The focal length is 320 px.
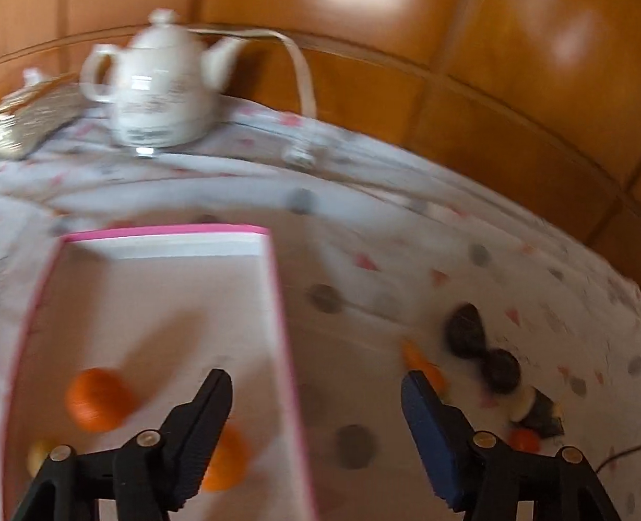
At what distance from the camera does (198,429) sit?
7.2cm

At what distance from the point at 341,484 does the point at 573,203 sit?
54.3 cm

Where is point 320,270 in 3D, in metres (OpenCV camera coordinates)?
(0.000, 0.009, 0.280)

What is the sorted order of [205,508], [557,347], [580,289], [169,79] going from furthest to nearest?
[580,289] → [169,79] → [557,347] → [205,508]

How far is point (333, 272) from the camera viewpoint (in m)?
0.28

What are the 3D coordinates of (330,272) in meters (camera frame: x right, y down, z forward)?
(0.009, 0.011, 0.281)

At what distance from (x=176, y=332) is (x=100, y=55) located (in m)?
0.41

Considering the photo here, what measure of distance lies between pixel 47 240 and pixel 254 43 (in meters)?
0.39

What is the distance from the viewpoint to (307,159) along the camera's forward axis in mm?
381

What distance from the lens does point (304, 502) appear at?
12.9 centimetres

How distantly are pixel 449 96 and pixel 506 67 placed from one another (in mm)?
101

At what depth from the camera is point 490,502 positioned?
0.05m

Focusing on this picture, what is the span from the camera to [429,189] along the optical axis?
0.41 m

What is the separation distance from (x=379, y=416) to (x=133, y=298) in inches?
8.00

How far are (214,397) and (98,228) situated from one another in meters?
0.27

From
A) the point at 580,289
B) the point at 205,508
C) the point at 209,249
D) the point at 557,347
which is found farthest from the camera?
the point at 580,289

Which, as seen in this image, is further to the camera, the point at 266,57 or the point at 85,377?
the point at 266,57

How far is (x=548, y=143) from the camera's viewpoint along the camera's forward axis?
0.37 m

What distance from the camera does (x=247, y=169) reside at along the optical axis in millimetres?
332

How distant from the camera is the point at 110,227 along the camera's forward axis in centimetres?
26.9

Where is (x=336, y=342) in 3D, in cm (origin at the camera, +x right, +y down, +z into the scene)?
(1.2, 6.1, 23.4)

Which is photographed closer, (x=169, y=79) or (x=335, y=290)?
(x=335, y=290)
